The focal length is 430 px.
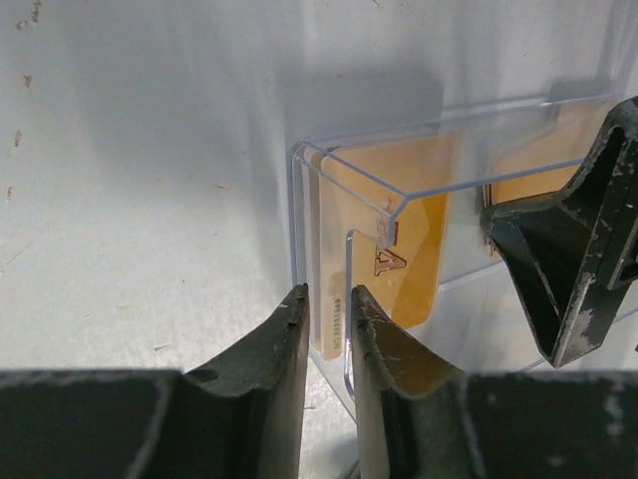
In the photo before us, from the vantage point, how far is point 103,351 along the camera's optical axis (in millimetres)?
151

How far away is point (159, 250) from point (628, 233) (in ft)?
0.454

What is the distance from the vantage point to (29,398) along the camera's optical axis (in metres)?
0.034

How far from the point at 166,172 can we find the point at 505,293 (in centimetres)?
21.3

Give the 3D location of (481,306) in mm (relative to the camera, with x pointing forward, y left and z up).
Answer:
(254, -98, -40)

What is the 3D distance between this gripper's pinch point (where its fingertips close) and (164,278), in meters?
0.057

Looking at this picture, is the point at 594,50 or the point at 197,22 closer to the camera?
the point at 197,22

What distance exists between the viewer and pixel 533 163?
8.63 inches

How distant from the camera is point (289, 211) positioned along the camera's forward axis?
0.533ft

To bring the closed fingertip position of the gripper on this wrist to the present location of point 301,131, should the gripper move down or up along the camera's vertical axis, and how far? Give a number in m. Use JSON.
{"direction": "up", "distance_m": 0.057}

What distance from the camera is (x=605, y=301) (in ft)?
0.452

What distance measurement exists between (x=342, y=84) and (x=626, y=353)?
0.436 metres

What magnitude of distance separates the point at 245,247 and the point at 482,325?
173 millimetres

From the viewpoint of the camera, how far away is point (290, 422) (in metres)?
0.090

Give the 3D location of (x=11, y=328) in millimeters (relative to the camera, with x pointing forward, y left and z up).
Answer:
(133, 94, -27)

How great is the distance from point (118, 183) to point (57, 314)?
0.048 m

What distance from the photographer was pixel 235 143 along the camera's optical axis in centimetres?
14.1

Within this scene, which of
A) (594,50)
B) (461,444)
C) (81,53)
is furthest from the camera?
(594,50)

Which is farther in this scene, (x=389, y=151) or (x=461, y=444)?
(x=389, y=151)

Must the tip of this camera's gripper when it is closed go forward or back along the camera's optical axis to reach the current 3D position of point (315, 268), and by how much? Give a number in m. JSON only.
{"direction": "forward", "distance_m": 0.020}

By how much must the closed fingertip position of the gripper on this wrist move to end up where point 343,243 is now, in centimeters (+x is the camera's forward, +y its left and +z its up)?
(0.8, -0.6, 1.8)

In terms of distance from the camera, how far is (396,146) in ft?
0.534

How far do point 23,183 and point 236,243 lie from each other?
0.066m

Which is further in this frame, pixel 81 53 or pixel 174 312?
pixel 174 312

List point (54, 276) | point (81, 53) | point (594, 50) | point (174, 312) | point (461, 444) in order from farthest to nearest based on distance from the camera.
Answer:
point (594, 50) → point (174, 312) → point (54, 276) → point (81, 53) → point (461, 444)

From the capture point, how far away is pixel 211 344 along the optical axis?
0.172 m

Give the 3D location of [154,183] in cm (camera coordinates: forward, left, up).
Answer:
(13.5, 5.1, 1.8)
